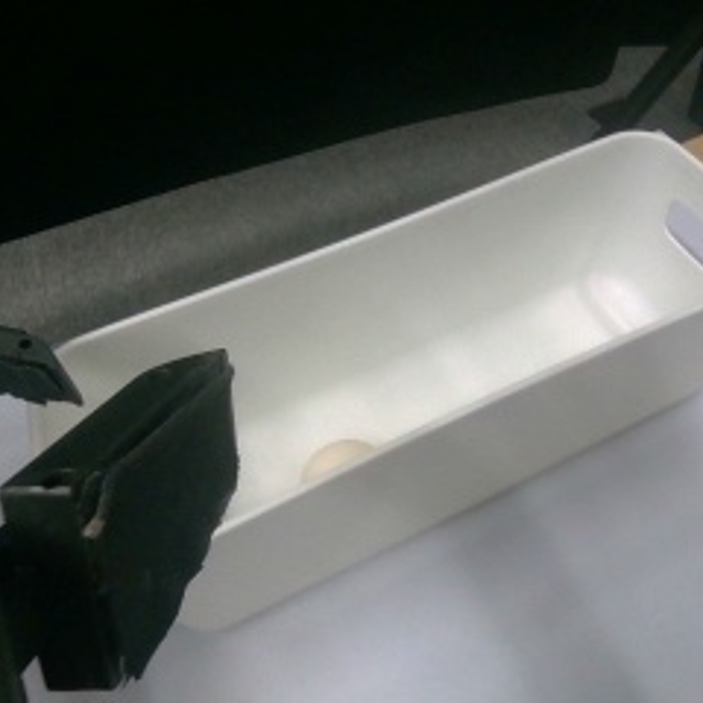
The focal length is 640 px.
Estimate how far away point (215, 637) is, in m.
0.262
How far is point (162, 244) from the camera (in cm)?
132.2
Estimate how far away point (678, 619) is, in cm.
25.6
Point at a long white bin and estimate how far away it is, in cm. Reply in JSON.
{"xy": [484, 332], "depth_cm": 33.9}
